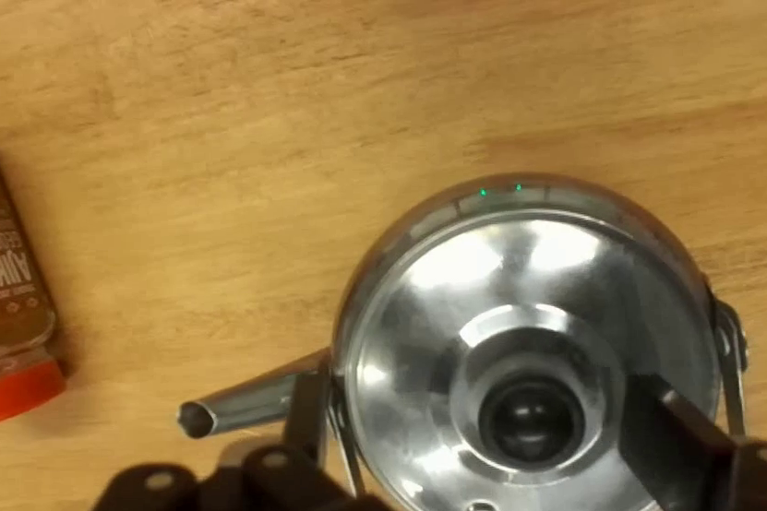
If the dark round knob gets towed away from the middle of the image, which side goes last, left or right? Left.
Seen through the front of a slide of this image, which side holds the dark round knob, right or left? Right.
Does the lid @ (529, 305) come after or before the image centre in a left-to-right scan? After.
Moving the lid the greatest distance sideways to touch a side border, which border, left or right, would it touch? Left.
